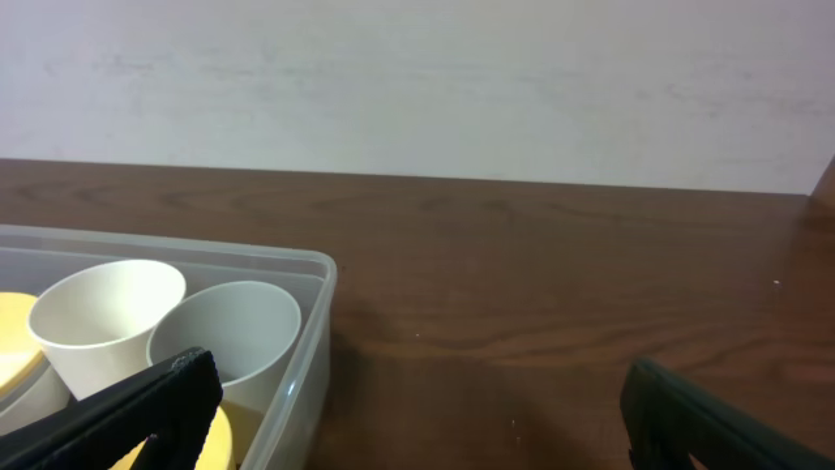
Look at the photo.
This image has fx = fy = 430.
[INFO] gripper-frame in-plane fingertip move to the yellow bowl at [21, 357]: 21.2 cm to the left, 8.4 cm down.
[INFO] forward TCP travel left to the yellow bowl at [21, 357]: 10.5 cm.
